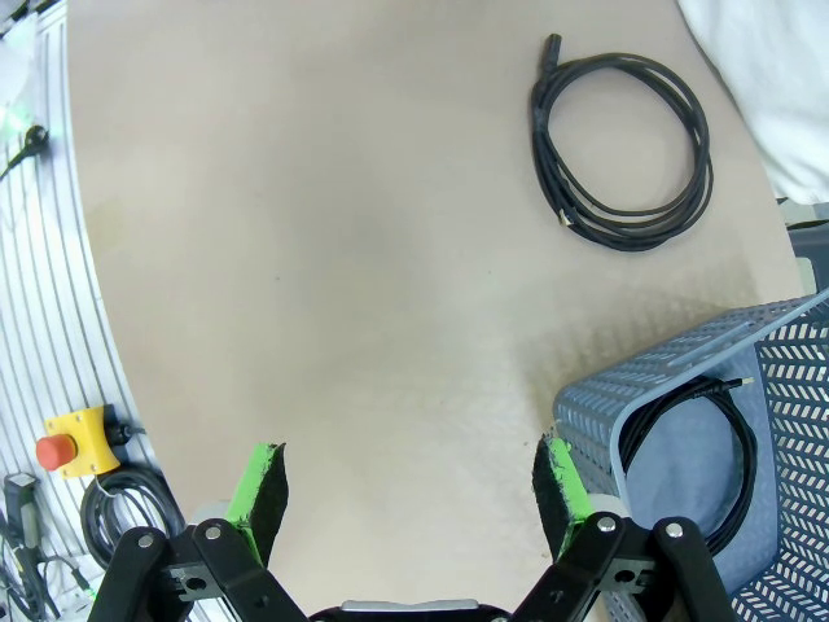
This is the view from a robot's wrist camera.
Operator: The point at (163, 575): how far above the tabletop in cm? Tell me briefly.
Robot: Measured up from the tabletop, the point at (163, 575) is at 25.3 centimeters.
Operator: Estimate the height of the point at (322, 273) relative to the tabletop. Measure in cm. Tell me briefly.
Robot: Relative to the tabletop, the height of the point at (322, 273) is 0.0 centimeters.
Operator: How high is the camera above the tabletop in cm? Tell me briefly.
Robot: The lens's height over the tabletop is 33.4 centimeters.
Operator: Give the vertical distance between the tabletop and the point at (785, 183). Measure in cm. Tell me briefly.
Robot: The point at (785, 183) is 1.7 centimeters above the tabletop.
